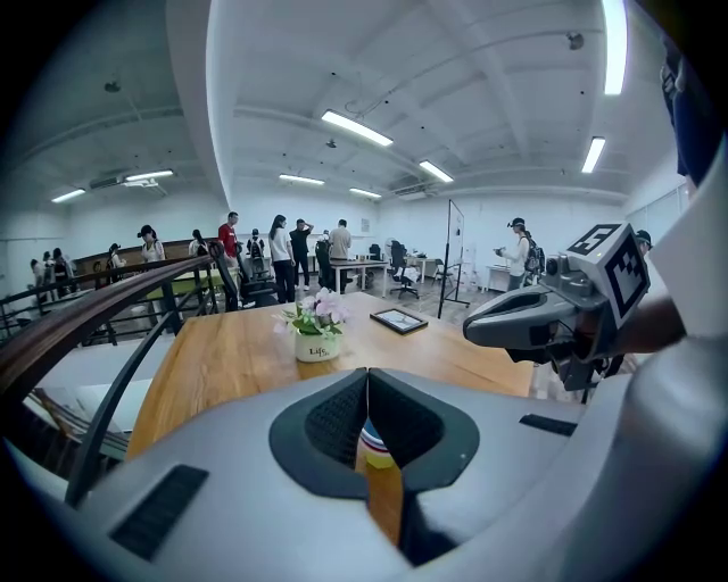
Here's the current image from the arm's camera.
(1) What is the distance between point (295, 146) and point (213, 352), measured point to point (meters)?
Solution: 4.72
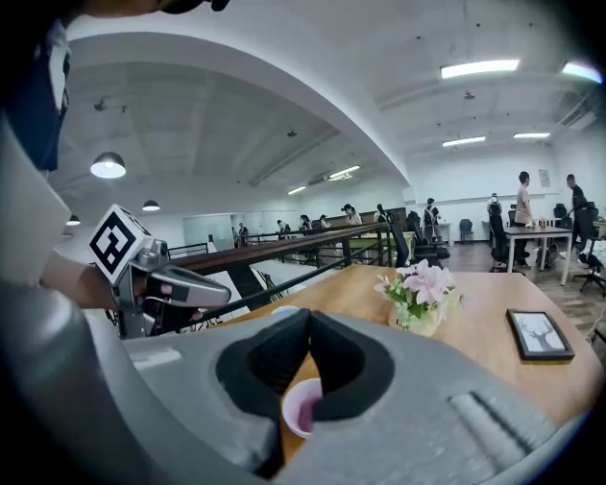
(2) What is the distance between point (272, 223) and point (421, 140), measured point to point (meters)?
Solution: 5.93
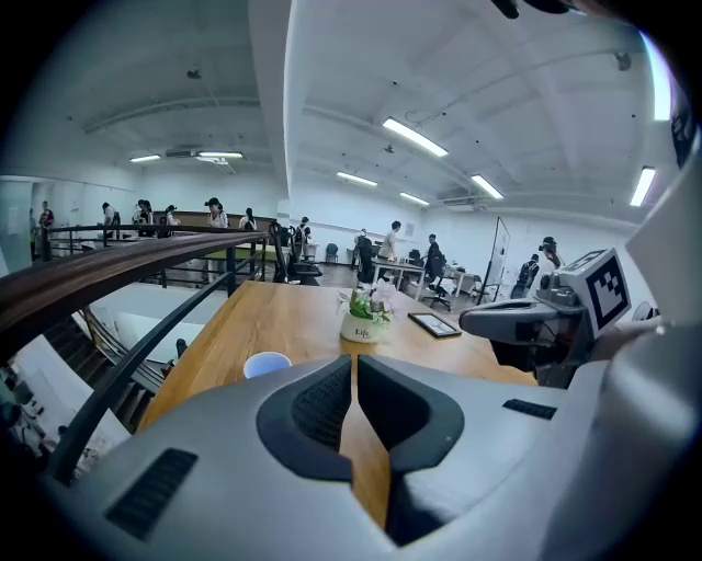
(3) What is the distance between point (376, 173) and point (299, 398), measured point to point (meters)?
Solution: 6.17
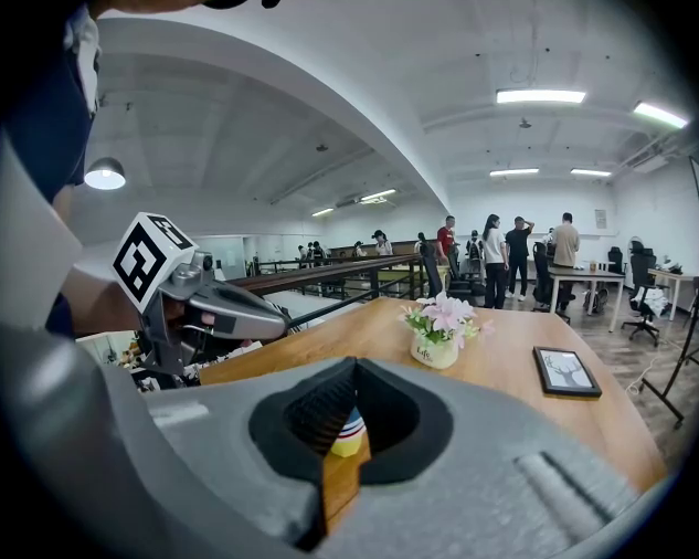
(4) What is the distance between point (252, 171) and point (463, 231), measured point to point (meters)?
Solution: 6.34
